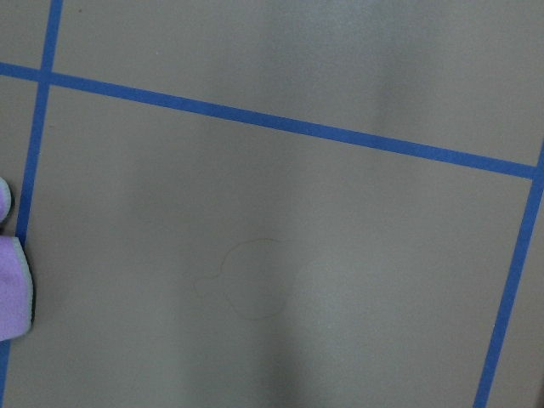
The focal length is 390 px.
What is the true 3D distance from the point at (162, 313) to the point at (45, 393)? -> Approximately 13.1 centimeters
What is the true 3D distance from the point at (364, 89) to the point at (374, 169)? -> Approximately 6.2 centimeters
What is the true 3D distance from the point at (159, 231) to the point at (151, 56)? -> Approximately 14.0 centimeters
Taking 74 centimeters as the threshold, is the point at (159, 231) beyond it from the camera? Return a boolean. -> False
